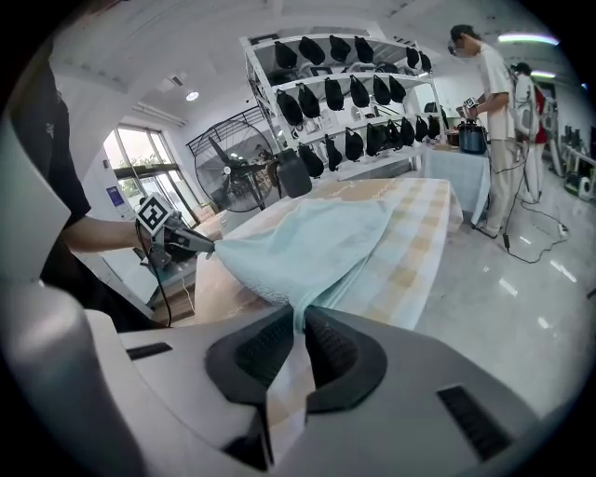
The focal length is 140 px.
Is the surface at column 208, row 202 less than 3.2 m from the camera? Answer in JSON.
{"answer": false}
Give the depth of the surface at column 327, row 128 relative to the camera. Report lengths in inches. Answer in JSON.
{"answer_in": 35.6}
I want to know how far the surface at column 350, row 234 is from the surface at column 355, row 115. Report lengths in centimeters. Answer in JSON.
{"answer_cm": 525.3}
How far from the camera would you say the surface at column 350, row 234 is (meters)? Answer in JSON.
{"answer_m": 0.222}
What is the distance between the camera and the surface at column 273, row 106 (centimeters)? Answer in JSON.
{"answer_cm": 76.5}
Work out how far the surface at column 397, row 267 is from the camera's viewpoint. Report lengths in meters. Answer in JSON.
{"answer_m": 0.173}
